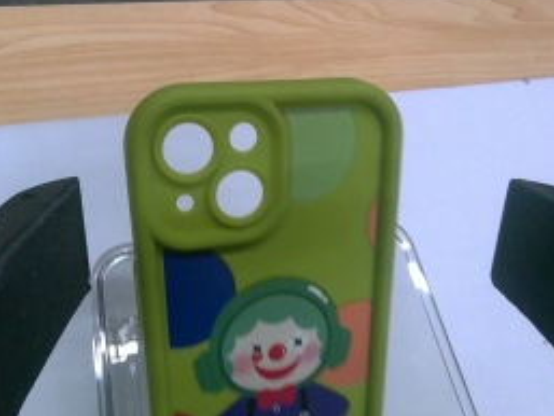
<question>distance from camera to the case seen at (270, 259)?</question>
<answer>13 cm</answer>
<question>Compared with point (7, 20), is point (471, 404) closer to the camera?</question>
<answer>yes</answer>
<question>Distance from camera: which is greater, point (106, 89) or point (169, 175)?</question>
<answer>point (106, 89)</answer>
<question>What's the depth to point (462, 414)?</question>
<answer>21 cm</answer>
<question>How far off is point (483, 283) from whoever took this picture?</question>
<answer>25 cm</answer>
